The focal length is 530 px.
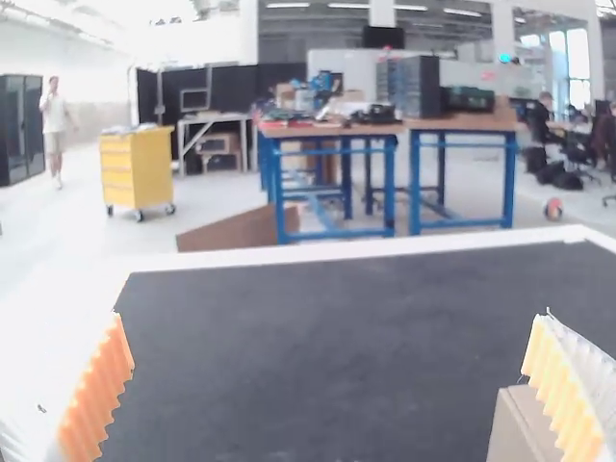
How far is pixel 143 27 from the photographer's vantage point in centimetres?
800.3

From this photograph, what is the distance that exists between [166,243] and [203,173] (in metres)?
3.49

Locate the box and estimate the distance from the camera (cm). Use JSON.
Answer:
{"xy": [517, 430], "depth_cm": 34.1}

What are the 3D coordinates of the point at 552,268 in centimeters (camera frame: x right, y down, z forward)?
(41.2, 5.1, 91.5)

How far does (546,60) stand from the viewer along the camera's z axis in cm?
739.4

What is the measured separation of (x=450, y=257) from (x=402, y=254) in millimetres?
94

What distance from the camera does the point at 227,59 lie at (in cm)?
805.8

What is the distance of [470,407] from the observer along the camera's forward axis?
50.7 centimetres

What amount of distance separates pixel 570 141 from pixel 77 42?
25.963 ft

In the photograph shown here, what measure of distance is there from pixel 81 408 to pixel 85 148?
9.14 m

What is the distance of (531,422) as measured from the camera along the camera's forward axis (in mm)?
335

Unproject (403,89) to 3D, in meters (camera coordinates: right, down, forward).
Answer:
(0.442, -0.927, 3.142)

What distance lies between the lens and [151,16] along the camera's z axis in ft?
26.22

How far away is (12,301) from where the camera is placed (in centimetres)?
78.9

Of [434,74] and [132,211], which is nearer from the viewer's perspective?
[434,74]

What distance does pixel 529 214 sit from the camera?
4.25 metres

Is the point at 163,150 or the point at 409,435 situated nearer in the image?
the point at 409,435

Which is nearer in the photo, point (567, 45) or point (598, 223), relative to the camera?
point (598, 223)
